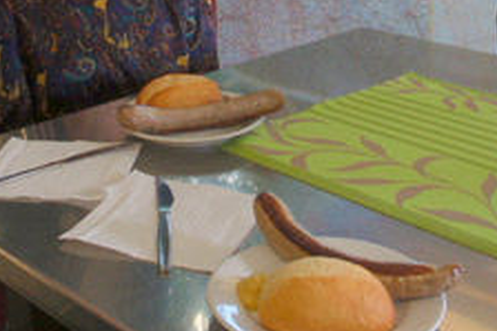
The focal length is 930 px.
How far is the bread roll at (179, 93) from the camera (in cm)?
162.2
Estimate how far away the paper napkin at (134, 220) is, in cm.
124.6
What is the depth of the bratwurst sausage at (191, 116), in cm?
152.4
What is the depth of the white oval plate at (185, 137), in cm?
152.5
